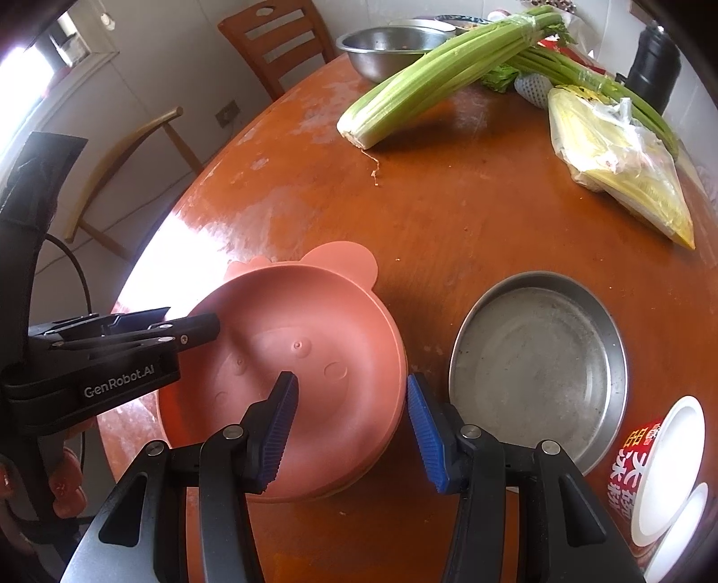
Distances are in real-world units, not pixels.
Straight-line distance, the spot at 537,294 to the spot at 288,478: 0.19 metres.
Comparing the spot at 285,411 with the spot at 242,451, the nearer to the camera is the spot at 242,451.
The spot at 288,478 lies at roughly 0.13 metres from the camera.
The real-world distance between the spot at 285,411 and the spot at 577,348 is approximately 0.19 metres.
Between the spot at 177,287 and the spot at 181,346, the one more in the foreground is the spot at 181,346.
